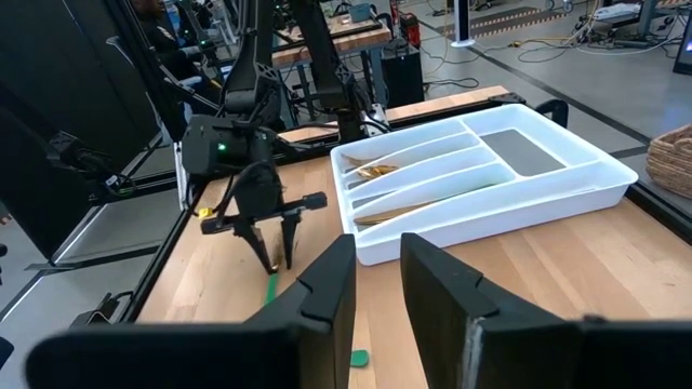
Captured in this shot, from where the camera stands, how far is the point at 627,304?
0.363 m

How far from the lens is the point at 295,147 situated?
2.577 ft

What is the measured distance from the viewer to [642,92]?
98.70 inches

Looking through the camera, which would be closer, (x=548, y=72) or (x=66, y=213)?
(x=66, y=213)

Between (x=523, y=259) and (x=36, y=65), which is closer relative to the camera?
(x=523, y=259)

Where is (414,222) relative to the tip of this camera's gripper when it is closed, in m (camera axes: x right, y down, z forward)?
(0.086, 0.022, 0.379)

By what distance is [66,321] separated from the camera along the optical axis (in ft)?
5.819

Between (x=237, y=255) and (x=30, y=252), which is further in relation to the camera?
(x=30, y=252)

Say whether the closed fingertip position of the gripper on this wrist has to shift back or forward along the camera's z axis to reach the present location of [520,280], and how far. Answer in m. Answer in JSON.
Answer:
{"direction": "forward", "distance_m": 0.305}

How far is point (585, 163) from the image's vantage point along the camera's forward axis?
19.15 inches

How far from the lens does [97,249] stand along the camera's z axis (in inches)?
89.84

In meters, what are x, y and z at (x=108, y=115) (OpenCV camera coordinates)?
(-2.125, -0.699, 3.157)

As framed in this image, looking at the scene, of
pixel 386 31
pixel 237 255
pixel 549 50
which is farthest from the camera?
pixel 549 50

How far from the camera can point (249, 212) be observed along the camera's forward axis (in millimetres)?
468

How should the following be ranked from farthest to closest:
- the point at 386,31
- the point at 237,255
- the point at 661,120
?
the point at 661,120
the point at 386,31
the point at 237,255

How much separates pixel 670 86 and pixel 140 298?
338.3 centimetres

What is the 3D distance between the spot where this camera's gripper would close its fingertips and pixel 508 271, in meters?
0.378

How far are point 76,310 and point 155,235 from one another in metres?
0.595

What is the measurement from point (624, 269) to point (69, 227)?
308.7 centimetres

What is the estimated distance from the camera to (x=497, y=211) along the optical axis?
456 millimetres

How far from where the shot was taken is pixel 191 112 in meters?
0.740

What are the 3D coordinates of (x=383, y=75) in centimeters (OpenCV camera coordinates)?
(27.1, -83.3, 250.1)

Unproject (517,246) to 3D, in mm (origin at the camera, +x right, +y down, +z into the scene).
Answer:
(224, 70, 457)

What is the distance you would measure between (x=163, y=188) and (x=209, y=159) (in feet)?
1.545

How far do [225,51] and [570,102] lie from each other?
2492 mm

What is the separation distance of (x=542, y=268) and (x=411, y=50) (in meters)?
2.396

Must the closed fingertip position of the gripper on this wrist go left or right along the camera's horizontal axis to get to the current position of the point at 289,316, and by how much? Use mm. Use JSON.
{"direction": "left", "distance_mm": 20}
